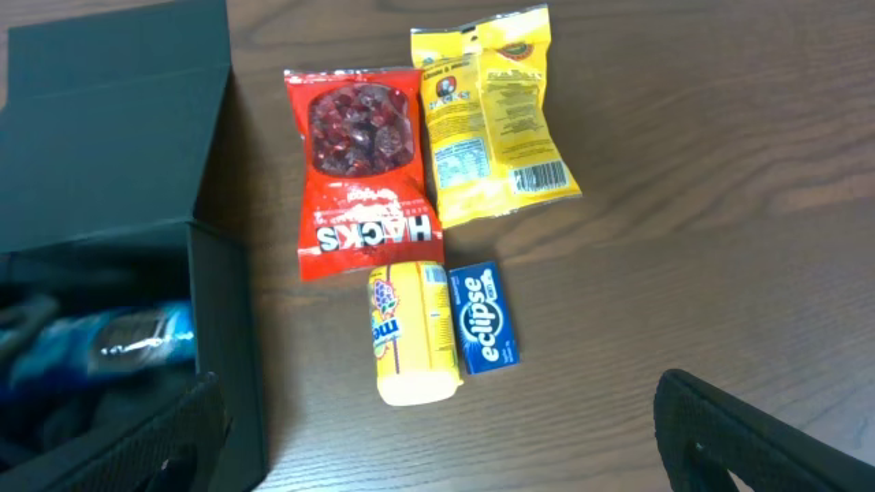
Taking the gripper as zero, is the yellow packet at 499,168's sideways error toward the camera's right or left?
right
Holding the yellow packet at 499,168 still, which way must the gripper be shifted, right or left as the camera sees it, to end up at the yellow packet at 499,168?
right
